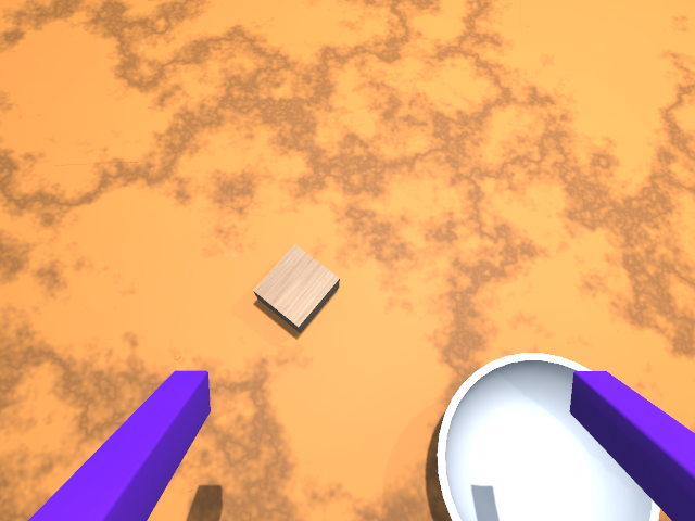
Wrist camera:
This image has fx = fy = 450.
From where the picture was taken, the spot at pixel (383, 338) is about 21.2 cm away.
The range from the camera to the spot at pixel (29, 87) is 25.5 cm.
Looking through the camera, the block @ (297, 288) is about 20.4 cm away.
